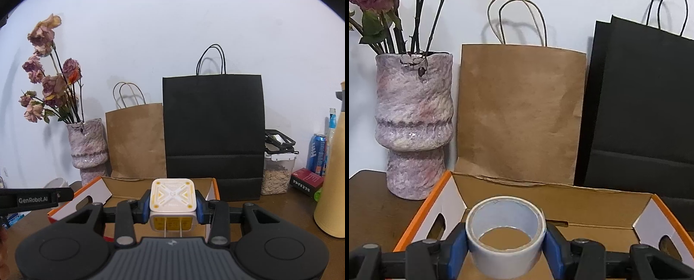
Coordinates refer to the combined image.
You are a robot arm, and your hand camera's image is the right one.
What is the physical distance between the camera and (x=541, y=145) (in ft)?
1.44

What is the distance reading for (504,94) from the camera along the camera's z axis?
43.7 cm

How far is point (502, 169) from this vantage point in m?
0.46

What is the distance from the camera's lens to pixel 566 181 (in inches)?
17.65

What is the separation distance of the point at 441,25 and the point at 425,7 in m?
0.05

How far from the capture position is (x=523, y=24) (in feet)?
1.50

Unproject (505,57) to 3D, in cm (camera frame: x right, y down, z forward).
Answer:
(-2.5, -13.4, 42.8)

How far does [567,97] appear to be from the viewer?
1.408 feet

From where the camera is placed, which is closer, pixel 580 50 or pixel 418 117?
pixel 418 117

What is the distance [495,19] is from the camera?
0.46 metres

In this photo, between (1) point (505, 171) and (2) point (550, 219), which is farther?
(1) point (505, 171)

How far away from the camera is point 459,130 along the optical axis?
1.544 ft

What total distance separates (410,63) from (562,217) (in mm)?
327

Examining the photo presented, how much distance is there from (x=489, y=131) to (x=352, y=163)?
1.177 ft

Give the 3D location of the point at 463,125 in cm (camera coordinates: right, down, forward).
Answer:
(-10.1, -2.5, 46.6)

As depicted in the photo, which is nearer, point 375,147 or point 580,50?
point 580,50

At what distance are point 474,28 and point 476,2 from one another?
0.05 meters
